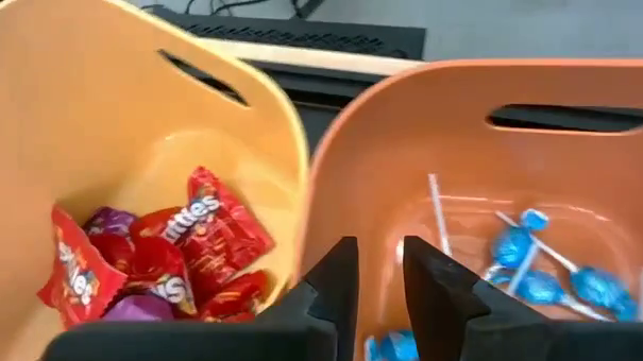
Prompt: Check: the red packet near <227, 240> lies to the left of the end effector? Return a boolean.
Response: True

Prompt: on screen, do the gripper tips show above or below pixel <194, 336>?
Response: Above

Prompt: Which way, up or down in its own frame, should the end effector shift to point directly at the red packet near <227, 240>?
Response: Down

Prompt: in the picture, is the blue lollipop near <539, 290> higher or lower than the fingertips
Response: Lower

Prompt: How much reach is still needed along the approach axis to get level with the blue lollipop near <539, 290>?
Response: 6.3 centimeters

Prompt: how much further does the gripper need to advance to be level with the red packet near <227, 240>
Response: 11.3 centimeters

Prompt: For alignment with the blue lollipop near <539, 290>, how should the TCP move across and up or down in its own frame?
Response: 9.6 centimeters right, 6.1 centimeters down

